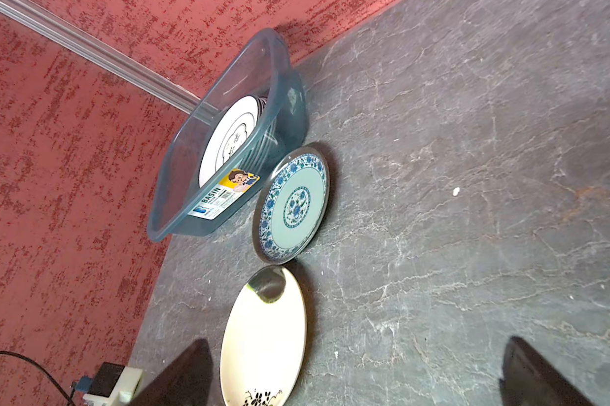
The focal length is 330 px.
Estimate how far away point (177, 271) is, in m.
0.63
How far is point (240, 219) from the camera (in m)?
0.54
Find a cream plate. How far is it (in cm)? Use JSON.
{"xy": [264, 338], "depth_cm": 38.9}
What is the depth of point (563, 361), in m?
0.20
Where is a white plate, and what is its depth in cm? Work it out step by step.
Pixel: (237, 122)
Opposite edges: (198, 175), (257, 98)
Size in the image = √((257 − 198)² + (175 − 98)²) = 97 px
Actual size ≈ 17.1 cm
Distance from the camera = focal length × actual size ÷ size in the image = 330 × 17.1 ÷ 97 = 58.2 cm
